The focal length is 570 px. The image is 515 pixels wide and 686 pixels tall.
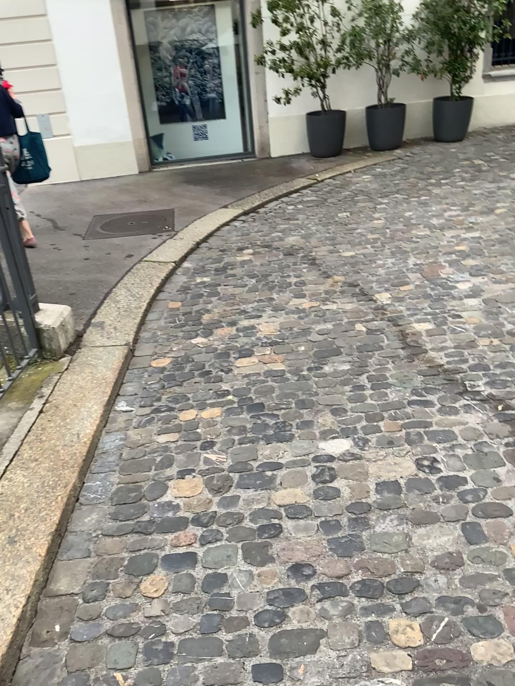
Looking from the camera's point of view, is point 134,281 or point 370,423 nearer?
point 370,423

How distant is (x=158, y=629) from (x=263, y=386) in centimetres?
135

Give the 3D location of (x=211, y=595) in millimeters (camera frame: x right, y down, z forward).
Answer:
(-137, 802, 1767)

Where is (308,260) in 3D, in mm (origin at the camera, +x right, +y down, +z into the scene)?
(406, -589, 4453)

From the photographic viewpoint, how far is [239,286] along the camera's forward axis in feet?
13.4

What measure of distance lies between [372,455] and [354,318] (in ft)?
4.16

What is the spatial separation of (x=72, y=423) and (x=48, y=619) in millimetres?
980

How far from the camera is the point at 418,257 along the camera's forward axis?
4.20 m

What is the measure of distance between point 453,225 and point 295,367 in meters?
2.49

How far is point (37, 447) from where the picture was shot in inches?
96.0

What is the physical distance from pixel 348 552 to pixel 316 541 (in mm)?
112

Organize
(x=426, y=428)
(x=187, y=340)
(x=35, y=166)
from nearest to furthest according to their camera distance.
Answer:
(x=426, y=428) < (x=35, y=166) < (x=187, y=340)

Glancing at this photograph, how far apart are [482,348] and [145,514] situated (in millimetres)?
1929

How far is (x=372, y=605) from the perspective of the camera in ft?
5.48

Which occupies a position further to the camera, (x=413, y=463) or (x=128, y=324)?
(x=128, y=324)

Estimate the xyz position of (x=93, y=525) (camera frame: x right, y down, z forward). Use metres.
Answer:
(-0.59, 0.69, 2.08)

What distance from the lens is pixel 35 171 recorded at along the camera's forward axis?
305 centimetres

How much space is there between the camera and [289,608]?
5.56 feet

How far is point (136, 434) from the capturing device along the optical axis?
8.45 feet

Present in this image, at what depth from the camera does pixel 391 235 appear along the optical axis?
4.64 metres

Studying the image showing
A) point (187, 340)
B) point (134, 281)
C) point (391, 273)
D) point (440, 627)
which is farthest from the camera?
point (134, 281)

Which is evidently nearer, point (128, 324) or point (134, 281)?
point (128, 324)

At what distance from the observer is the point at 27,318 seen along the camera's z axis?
9.86ft
